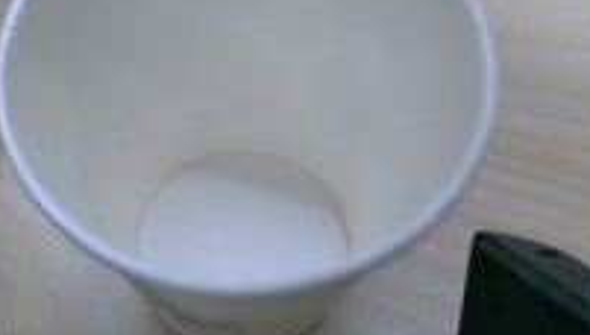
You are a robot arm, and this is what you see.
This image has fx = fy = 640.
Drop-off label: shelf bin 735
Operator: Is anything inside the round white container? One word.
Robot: No
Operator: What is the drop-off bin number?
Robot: Bin 735
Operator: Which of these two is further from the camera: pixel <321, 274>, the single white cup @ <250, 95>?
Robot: The single white cup @ <250, 95>, I'd say.
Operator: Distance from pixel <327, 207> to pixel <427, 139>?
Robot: 5.5 cm
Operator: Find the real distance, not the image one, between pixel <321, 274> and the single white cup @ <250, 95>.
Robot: The distance is about 8.4 cm.
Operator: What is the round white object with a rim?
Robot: A paper cup
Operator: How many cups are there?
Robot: One cup
